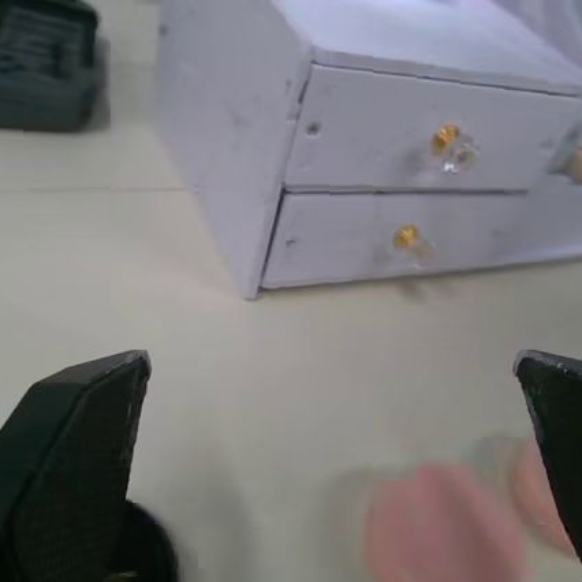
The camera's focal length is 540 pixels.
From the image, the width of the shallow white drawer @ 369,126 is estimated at 4.8 cm.
